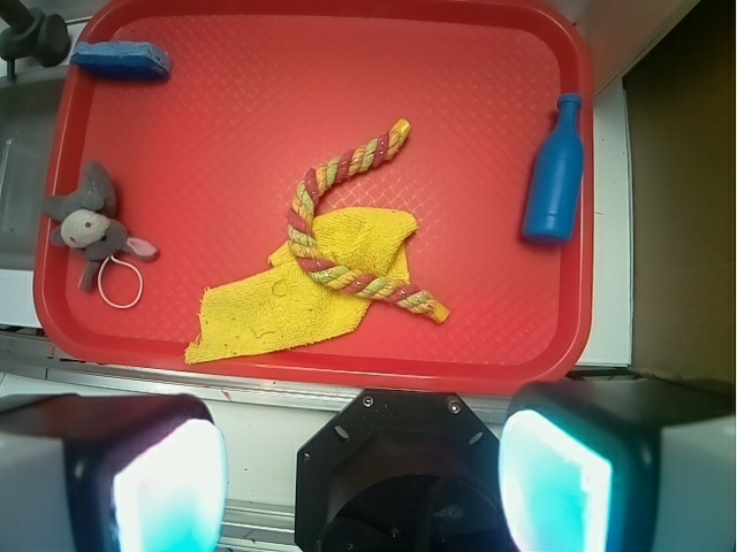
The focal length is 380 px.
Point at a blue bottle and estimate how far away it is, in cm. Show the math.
Position in the image: (553, 174)
Endpoints: (534, 164), (583, 173)
Size in the image = √((583 - 534)² + (173 - 164)²) = 50 px
Physical size ≈ 3.3 cm
Distance = focal length × physical size / size in the image = 380 × 3.3 / 50 = 25.1 cm
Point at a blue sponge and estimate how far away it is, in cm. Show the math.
Position in the image: (122, 59)
Endpoints: (120, 41), (120, 79)
Size in the image = 79 - 41 = 38 px
Physical size ≈ 3.0 cm
Distance = focal length × physical size / size in the image = 380 × 3.0 / 38 = 30.0 cm
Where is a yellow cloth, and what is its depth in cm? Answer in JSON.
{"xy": [288, 306], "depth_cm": 26.9}
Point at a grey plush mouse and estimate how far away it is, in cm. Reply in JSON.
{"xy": [92, 225], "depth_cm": 25.3}
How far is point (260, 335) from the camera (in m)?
0.276
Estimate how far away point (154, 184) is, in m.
0.291
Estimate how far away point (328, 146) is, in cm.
28.6
